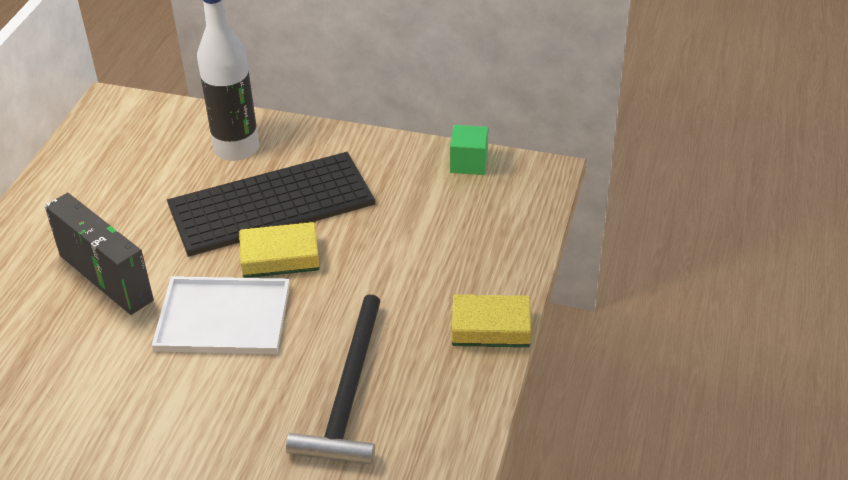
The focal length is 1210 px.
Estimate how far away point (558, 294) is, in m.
2.705
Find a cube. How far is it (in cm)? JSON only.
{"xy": [468, 149], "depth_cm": 190.9}
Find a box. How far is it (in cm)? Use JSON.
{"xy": [100, 253], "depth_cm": 168.5}
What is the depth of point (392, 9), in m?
2.308
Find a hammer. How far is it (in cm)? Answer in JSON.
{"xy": [343, 401], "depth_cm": 157.6}
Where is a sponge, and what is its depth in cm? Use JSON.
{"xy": [278, 250], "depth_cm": 177.5}
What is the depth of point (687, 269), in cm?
280.0
